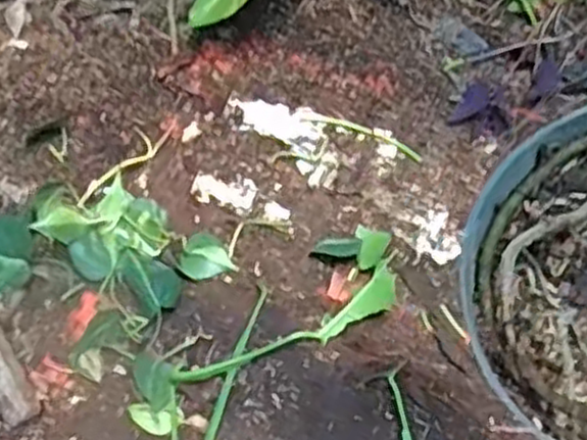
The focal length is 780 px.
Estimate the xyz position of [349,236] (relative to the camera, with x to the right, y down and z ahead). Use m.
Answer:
(0.059, 0.017, 0.816)

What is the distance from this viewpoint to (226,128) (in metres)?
0.873

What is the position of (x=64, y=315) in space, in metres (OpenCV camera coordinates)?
(-0.222, 0.094, 0.774)

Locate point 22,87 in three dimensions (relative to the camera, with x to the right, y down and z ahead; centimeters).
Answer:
(-30.7, -15.1, 92.1)

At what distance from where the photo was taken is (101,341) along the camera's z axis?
752 millimetres

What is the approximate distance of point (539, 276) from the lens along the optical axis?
0.329m

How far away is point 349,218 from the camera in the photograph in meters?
0.828

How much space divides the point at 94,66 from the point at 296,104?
0.804 feet

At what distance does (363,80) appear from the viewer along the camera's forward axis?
0.911 metres

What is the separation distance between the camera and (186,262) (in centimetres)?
79.0

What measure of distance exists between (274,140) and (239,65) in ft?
0.348

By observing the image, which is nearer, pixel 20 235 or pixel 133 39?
pixel 20 235

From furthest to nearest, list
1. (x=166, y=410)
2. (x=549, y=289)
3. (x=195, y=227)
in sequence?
(x=195, y=227)
(x=166, y=410)
(x=549, y=289)

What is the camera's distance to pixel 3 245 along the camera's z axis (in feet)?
2.529

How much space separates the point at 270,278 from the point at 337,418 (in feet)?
0.521

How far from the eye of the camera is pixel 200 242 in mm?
797

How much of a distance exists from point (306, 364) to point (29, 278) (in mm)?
286

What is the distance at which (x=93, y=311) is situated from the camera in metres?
0.762

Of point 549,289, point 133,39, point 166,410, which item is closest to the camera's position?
point 549,289

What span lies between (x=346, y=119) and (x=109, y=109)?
271 mm

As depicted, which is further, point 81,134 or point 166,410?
point 81,134

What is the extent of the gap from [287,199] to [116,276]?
19.4 centimetres

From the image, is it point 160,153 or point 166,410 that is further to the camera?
point 160,153
